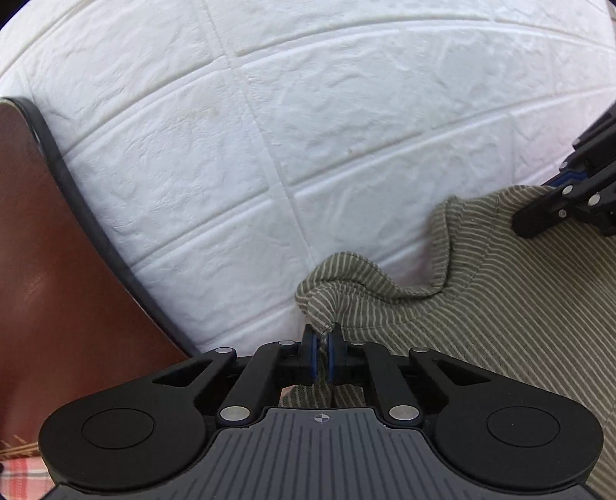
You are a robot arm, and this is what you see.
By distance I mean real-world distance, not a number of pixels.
(1) I want to know how far the spot at (410, 257) is from the spot at (434, 432). Tell me briefly.
Solution: Roughly 0.130m in a straight line.
(2) Tell me if the spot at (333, 81) is beyond 0.05m from the camera.
Solution: yes
(3) need distance the spot at (333, 81) to the spot at (276, 59)
Tell me briefly.
Solution: Somewhere around 0.028m.
(4) Is it the spot at (491, 130) or the spot at (434, 432) that's farther from the camera? Tell me briefly.
Solution: The spot at (491, 130), I'd say.
(5) Find the real distance, not the image one, between the spot at (491, 130) and the spot at (261, 284). Tell me briefly.
Solution: Best guess: 0.176m.
